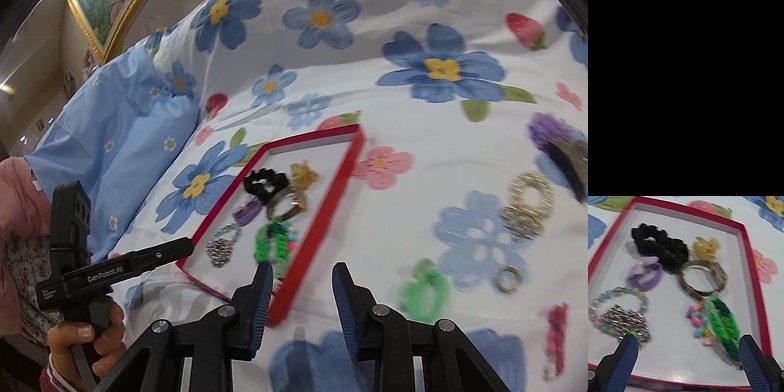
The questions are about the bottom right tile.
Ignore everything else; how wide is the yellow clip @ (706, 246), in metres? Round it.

Approx. 0.04m

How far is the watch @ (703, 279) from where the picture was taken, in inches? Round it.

Approx. 10in

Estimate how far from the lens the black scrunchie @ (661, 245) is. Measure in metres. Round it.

Approx. 0.27m

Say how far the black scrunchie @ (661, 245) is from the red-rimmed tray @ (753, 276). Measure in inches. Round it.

Approx. 5in

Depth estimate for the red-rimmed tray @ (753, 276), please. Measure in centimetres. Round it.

Approx. 26cm

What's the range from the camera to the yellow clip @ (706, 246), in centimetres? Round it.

Approx. 27cm

